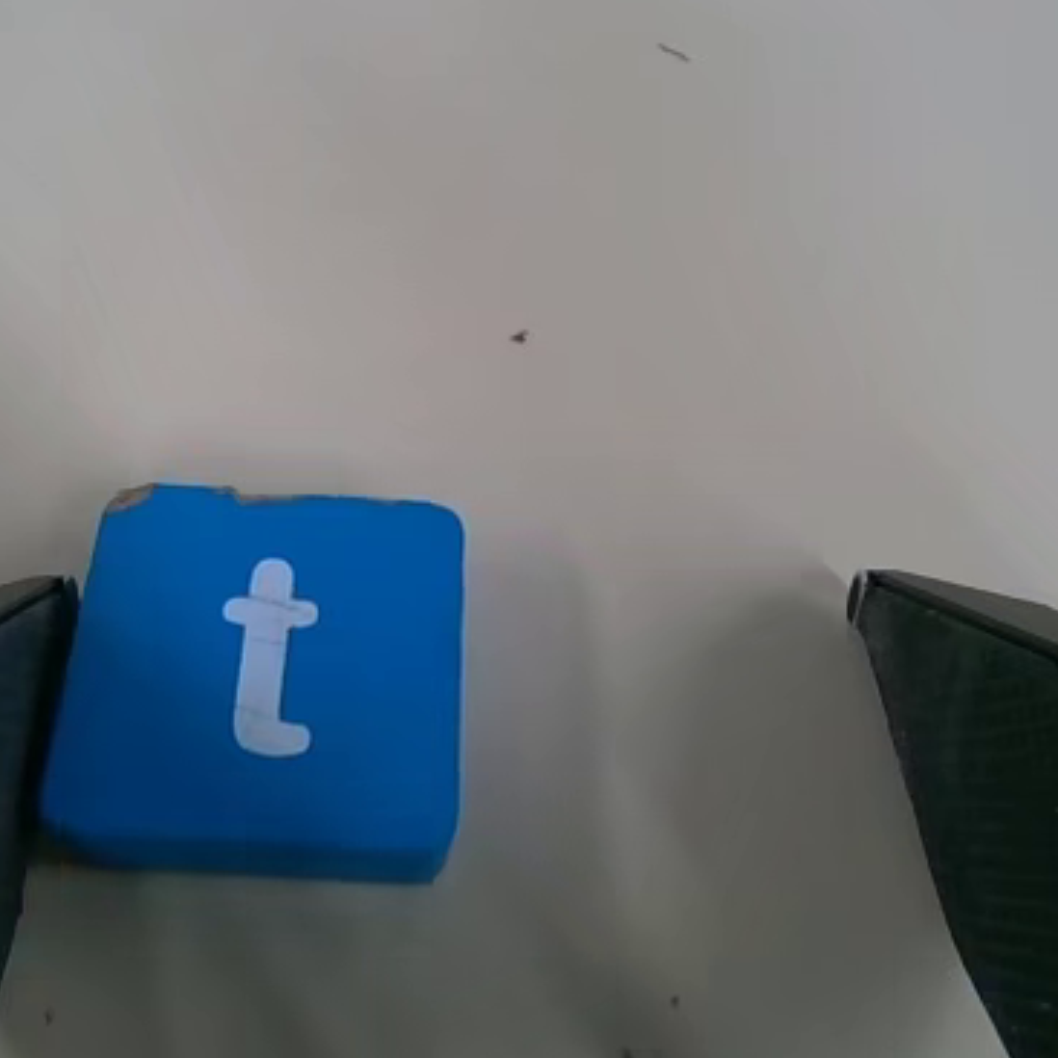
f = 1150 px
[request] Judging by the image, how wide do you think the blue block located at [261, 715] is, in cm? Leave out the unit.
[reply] 3.0
